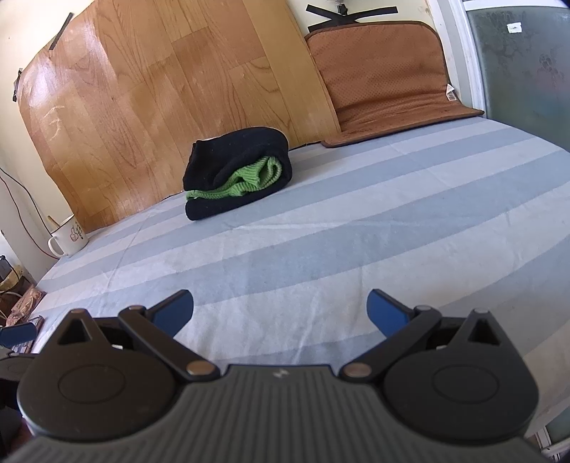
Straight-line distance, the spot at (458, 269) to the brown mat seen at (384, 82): 49.0 centimeters.
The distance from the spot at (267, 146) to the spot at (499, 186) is 29.7 centimeters.
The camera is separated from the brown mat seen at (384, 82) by 48.6 centimeters.
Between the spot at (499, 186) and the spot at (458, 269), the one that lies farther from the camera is the spot at (499, 186).
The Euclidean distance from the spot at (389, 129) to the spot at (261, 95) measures 27.1 centimeters.
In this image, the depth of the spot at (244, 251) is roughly 27.4 centimeters.
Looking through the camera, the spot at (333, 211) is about 27.8 centimeters away.
